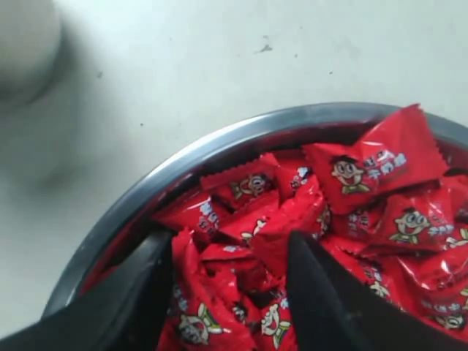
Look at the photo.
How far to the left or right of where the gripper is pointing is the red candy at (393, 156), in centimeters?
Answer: It's 5.6 cm right.
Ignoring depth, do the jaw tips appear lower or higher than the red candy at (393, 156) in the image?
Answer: The jaw tips are lower in the image.
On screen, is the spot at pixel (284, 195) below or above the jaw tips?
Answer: In the image, the spot at pixel (284, 195) is above the jaw tips.
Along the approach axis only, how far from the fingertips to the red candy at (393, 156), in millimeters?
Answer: Around 16 mm to go.
